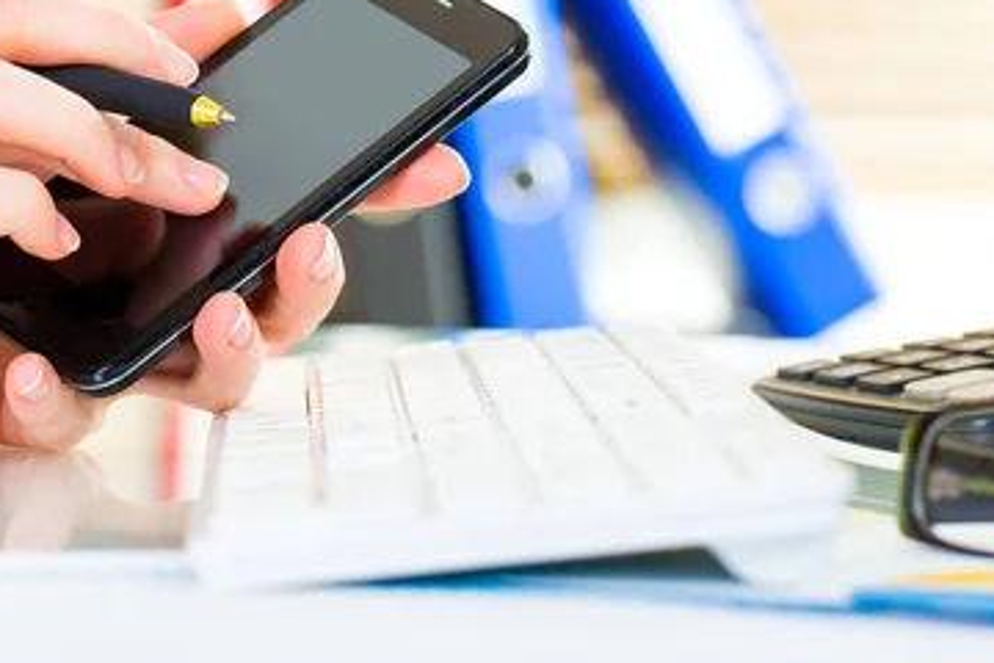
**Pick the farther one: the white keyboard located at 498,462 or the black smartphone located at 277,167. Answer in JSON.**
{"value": "black smartphone"}

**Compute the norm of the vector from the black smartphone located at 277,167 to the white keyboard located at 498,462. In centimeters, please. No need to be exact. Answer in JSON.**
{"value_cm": 17}

